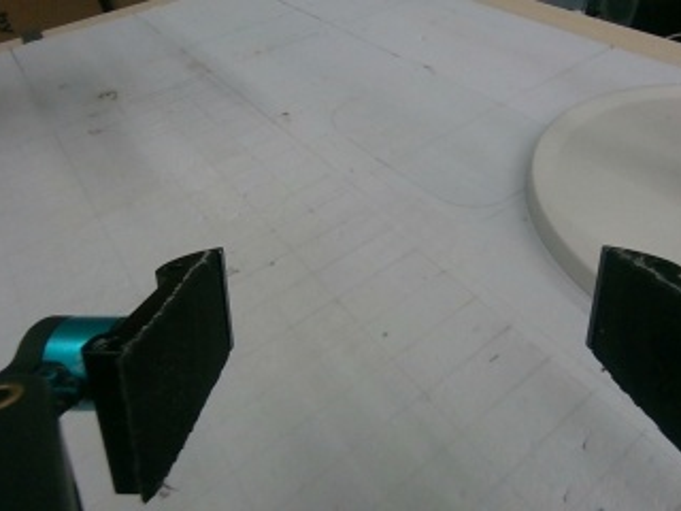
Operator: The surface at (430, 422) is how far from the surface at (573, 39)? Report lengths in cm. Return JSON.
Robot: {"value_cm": 34.5}
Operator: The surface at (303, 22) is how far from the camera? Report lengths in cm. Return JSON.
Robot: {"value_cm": 44.3}
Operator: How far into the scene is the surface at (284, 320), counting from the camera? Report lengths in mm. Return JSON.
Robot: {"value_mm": 206}
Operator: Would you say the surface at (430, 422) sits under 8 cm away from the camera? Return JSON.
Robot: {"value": false}
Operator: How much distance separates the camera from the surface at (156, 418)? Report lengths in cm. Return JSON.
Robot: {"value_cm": 7.3}
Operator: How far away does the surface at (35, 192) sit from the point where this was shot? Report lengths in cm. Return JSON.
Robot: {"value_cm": 29.3}
